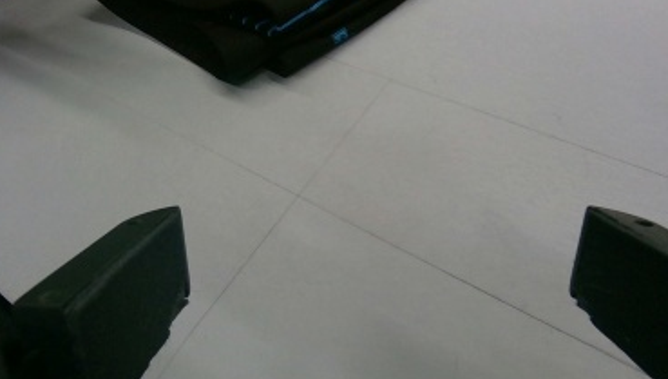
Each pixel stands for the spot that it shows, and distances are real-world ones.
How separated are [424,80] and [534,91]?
0.202 ft

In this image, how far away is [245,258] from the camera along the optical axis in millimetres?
178

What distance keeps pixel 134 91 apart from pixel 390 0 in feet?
0.58

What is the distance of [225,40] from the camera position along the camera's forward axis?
0.22 metres

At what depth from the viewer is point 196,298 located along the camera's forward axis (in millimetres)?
169

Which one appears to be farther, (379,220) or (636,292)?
(379,220)

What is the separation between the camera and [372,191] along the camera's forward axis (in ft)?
0.63

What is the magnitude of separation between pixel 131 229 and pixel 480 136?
0.576 feet

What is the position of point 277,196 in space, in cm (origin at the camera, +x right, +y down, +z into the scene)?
(-2.7, 0.4, 19.4)

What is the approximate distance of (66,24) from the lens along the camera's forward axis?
0.29 metres

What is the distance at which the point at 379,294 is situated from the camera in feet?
0.54

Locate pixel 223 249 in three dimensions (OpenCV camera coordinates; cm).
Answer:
(-5.1, 2.7, 18.1)

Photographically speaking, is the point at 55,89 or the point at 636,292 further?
the point at 55,89

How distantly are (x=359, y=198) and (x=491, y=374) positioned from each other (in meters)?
0.09

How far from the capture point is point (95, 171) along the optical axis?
215mm

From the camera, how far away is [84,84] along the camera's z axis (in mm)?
256

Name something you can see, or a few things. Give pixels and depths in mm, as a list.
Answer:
- garment (257,13): 220 mm

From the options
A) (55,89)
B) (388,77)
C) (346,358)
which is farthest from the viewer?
(55,89)
